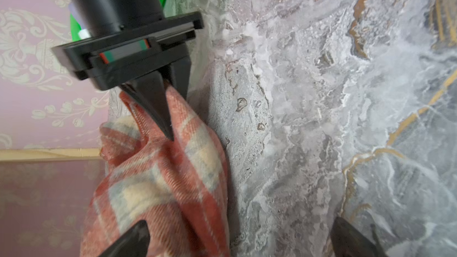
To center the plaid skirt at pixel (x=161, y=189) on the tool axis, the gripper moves 62 mm left and 21 mm down.
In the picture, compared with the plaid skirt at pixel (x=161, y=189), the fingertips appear lower.
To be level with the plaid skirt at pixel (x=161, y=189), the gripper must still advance 45 mm.
